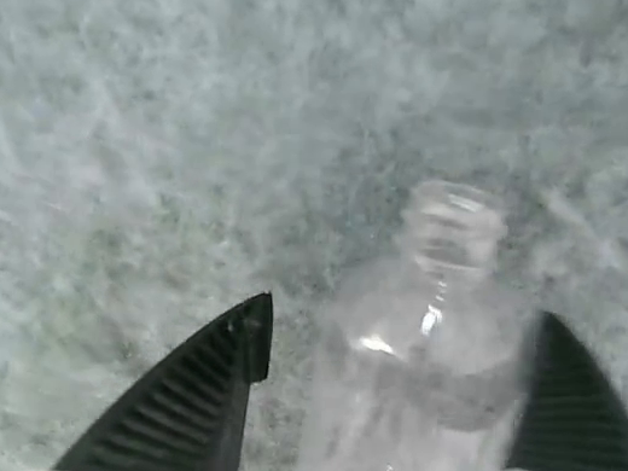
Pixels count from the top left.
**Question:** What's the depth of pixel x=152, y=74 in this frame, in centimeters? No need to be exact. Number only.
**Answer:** 12

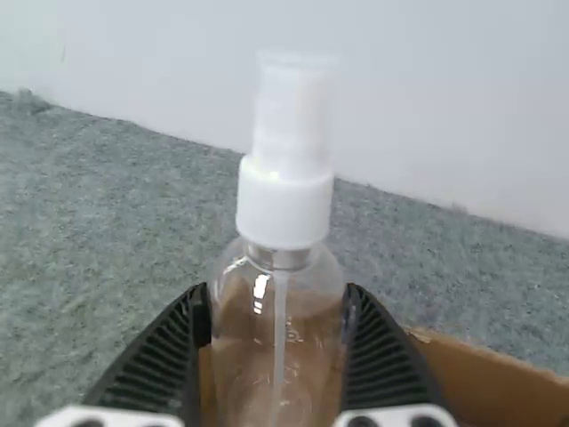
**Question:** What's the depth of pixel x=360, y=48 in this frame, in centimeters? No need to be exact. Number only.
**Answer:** 31

